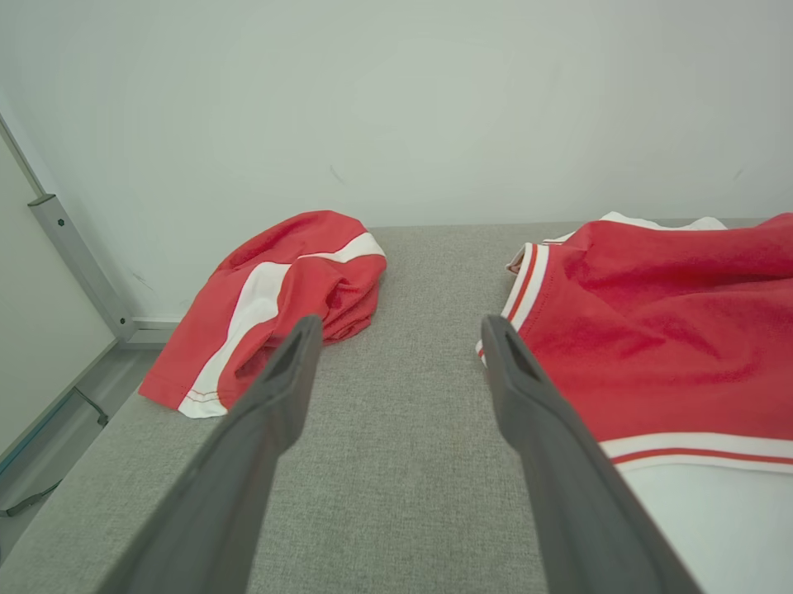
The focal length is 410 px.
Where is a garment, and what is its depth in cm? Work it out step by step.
Pixel: (303, 271)
Edge pixels: (141, 385), (375, 242)
Size in pixels = √((375 − 141)² + (385 − 242)²) = 274 px
Actual size ≈ 21.4 cm
Depth = focal length × actual size ÷ size in pixels = 410 × 21.4 ÷ 274 = 32.0 cm
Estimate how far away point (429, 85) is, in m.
0.53
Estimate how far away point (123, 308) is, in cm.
78.3
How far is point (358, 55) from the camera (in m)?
0.52
